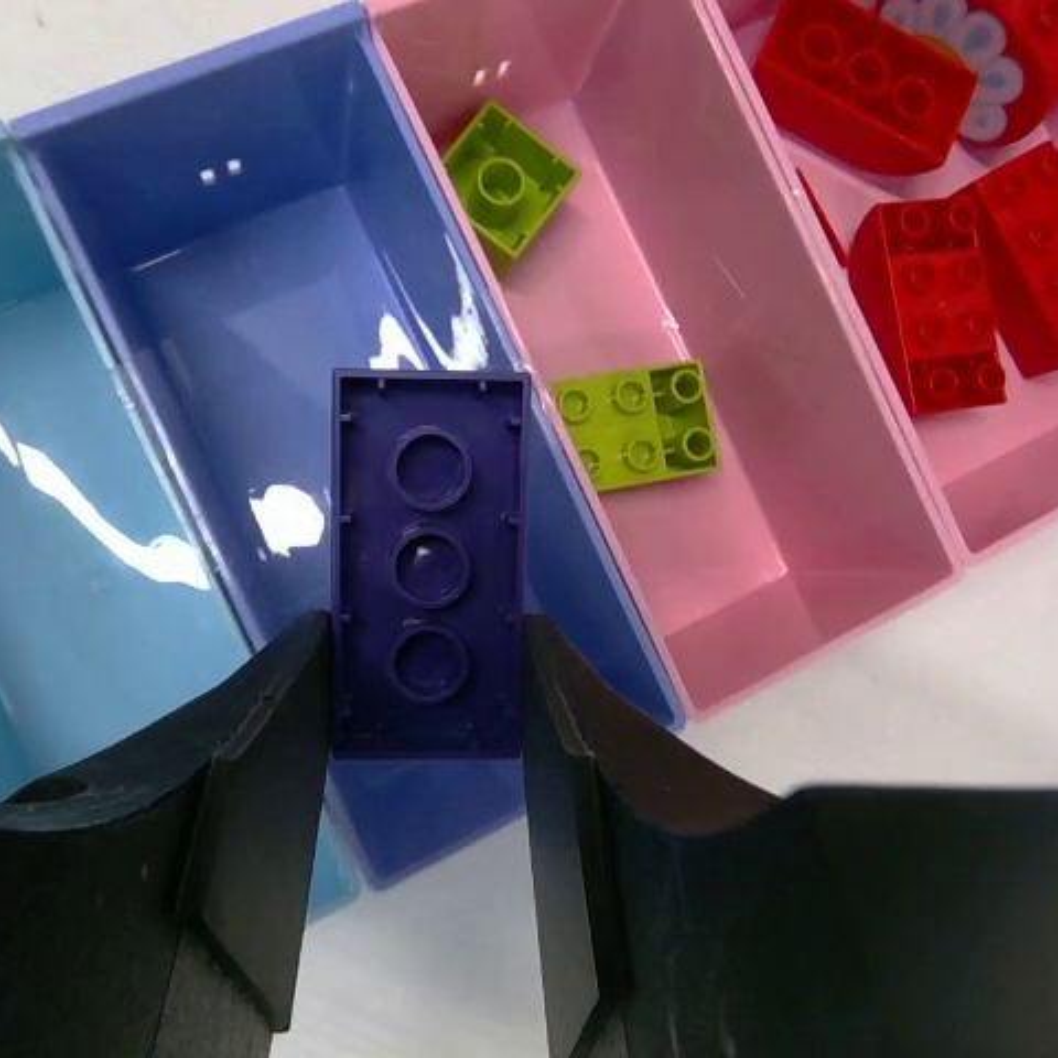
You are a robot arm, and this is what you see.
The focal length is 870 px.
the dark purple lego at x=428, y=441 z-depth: 14 centimetres.
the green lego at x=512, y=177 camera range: 24 centimetres.
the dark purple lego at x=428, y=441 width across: 3 centimetres.
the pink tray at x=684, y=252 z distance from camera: 24 centimetres.
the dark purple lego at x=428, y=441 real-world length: 6 centimetres.
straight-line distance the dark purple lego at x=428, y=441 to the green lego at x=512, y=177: 13 centimetres.
